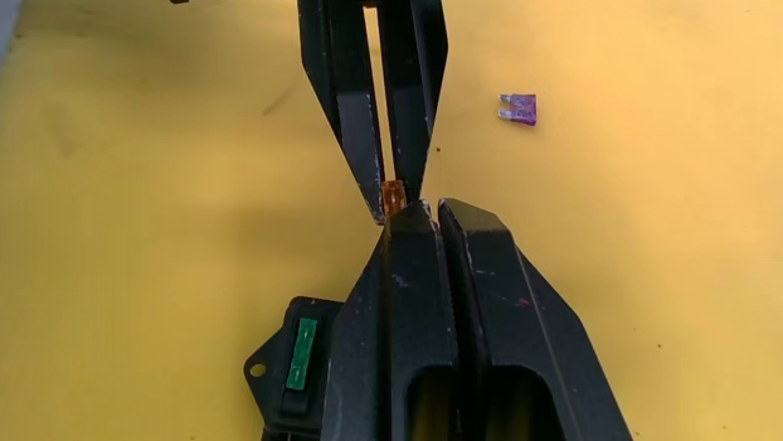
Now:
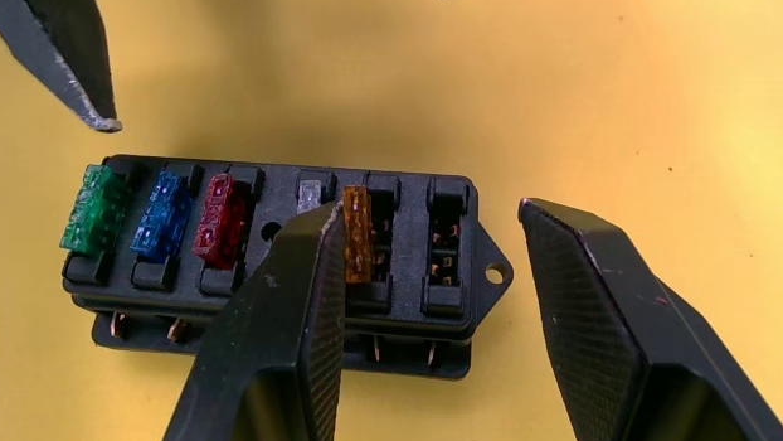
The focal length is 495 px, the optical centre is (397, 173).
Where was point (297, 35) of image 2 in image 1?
hidden
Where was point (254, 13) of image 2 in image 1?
[348, 177]
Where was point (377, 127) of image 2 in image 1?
hidden
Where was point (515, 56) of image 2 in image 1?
[542, 240]
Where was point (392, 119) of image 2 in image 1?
hidden
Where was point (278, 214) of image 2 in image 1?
hidden
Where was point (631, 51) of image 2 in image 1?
[627, 248]
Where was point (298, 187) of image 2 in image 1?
hidden
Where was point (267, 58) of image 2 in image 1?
[355, 214]
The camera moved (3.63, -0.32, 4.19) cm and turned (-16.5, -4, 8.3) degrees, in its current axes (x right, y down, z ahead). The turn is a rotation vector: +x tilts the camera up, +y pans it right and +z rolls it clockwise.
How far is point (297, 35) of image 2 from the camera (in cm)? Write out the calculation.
Same point in image 1: hidden, so can't triangulate
Depth by eye ≈ 15.8 cm
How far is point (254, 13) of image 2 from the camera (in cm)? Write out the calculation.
Same point in image 1: (348, 177)
Lens distortion: small
With the camera's turn undone = (348, 177) rotated by (16.5, 4, -8.3) degrees = (372, 36)
Parallax in x = 372 - 254 = 118 px
Pixels from centre = 372 - 397 = -25 px
Depth = (focal length * move right - pixels from centre * move ahead) / parallax = (495 * 3.63 - (-25) * 4.19) / 118 = (1796.85 - (-104.75)) / 118 = 1901.6 / 118 = 16.1 cm
